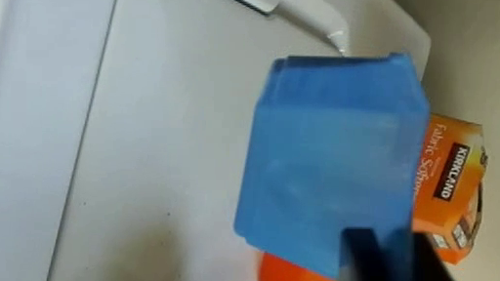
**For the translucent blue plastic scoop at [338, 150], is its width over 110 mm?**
no

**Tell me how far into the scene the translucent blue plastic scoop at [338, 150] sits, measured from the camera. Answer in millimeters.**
Roughly 177 mm from the viewpoint.

